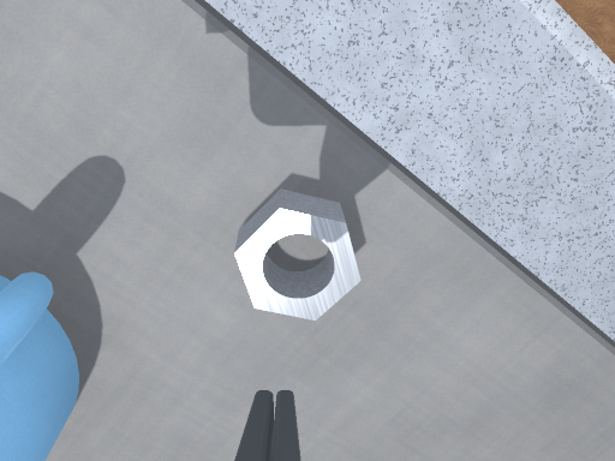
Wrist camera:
the nut @ (297,286) camera distance = 15 cm
depth reading for point (593,29) = 81 cm
distance from the nut @ (297,286) to point (607,363) = 12 cm
measured depth of point (364,425) = 19 cm
point (206,334)/point (342,28) farther from lens = point (342,28)
point (127,315) z distance from camera = 17 cm
